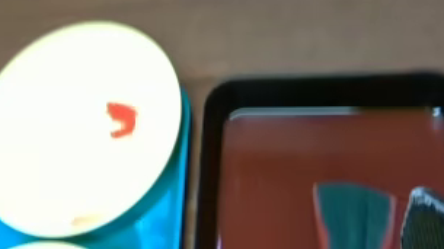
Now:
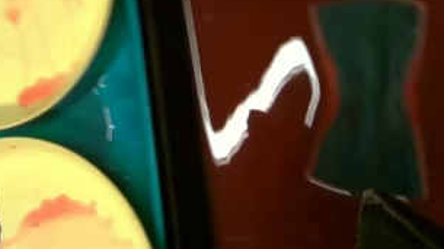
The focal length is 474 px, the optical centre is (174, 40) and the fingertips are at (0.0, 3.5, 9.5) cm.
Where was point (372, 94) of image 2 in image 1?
out of view
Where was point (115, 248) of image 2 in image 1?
out of view
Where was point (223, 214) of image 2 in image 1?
out of view
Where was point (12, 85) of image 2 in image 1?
[70, 204]
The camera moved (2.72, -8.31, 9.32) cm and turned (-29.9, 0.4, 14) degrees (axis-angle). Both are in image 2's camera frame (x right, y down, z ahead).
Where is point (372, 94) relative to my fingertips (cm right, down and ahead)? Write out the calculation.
Same point in image 1: out of view, so can't triangulate
Depth ≈ 21.8 cm
Right of the camera = (x - centre x) × depth / focal length = (372 - 174) × 21.8 / 474 = 9.1 cm
Down from the camera = (y - centre y) × depth / focal length = (94 - 40) × 21.8 / 474 = 2.5 cm
From the fingertips = (right, down, depth) - fingertips = (9.1, 2.5, 21.8) - (0.0, 3.5, 9.5) = (9.1, -1.0, 12.3) cm
Is that point where the fingertips would close? no
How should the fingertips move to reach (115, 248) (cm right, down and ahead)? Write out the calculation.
Same point in image 1: out of view, so can't triangulate
Depth ≈ 26.0 cm
Right of the camera = (x - centre x) × depth / focal length = (115 - 174) × 26.0 / 474 = -3.2 cm
Down from the camera = (y - centre y) × depth / focal length = (248 - 40) × 26.0 / 474 = 11.4 cm
From the fingertips = (right, down, depth) - fingertips = (-3.2, 11.4, 26.0) - (0.0, 3.5, 9.5) = (-3.2, 7.9, 16.5) cm
Is that point where the fingertips would close? no
